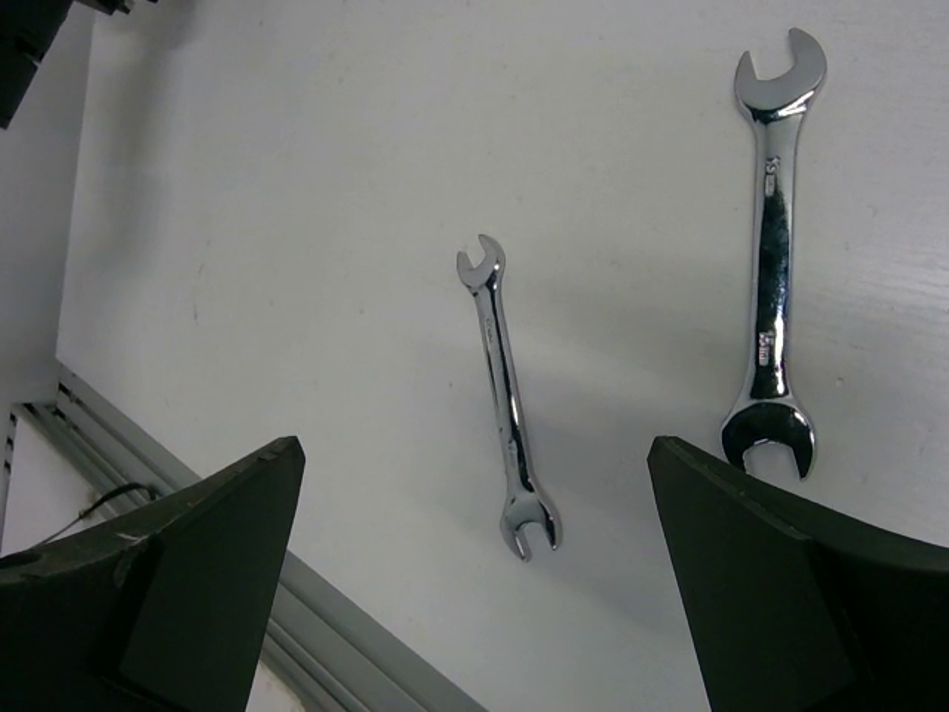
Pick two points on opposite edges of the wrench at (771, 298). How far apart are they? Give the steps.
True size ≈ 13.0 cm
Endpoints: (768, 441), (778, 78)
Size in the image = √((778 - 768)² + (441 - 78)²) = 363 px
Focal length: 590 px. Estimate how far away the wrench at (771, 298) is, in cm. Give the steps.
Depth = focal length × true size / size in the image = 590 × 13.0 / 363 = 21.1 cm
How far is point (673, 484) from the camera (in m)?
0.133
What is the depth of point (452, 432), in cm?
29.3
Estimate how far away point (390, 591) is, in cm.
31.7
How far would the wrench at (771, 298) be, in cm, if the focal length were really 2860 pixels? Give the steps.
Depth = focal length × true size / size in the image = 2860 × 13.0 / 363 = 102.4 cm
